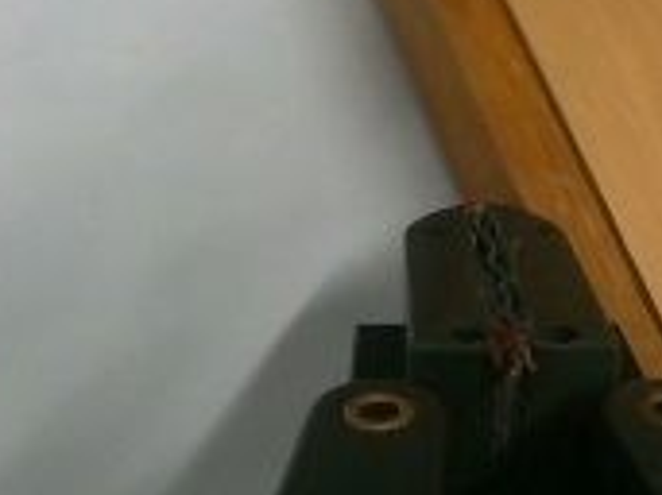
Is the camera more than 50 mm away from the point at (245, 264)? yes
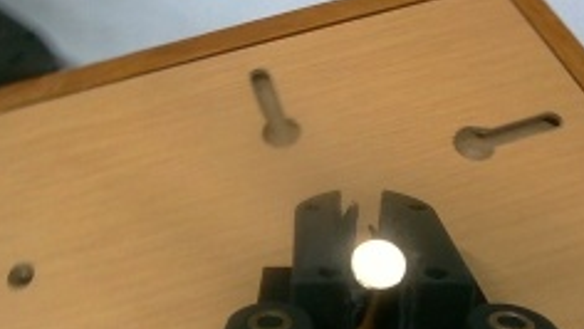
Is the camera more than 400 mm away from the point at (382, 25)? no
